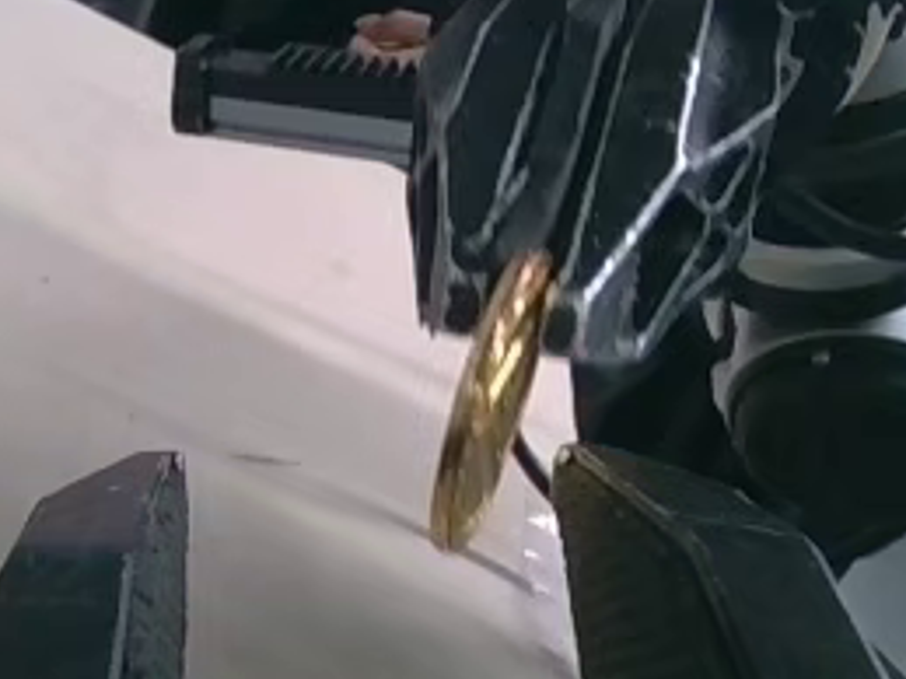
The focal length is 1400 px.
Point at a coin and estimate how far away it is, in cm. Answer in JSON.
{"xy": [487, 397], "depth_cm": 10.4}
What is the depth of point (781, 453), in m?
0.349
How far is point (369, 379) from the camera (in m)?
0.468
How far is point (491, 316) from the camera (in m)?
0.107
